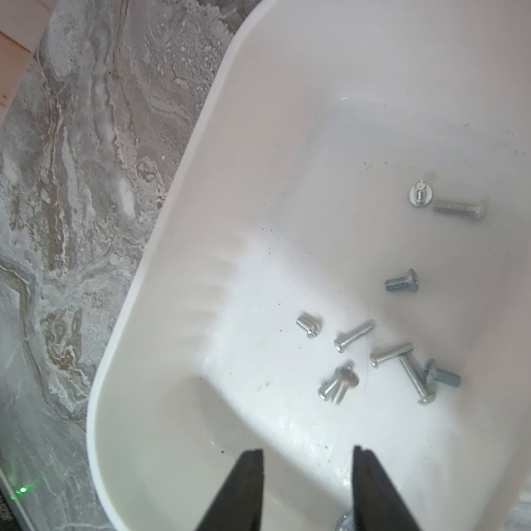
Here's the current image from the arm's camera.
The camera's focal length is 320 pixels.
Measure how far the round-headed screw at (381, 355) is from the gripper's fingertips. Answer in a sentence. The gap is 83mm.
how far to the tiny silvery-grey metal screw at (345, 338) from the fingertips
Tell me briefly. About 86mm straight-line.
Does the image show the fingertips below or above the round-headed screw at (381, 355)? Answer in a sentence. In the image, the fingertips are below the round-headed screw at (381, 355).
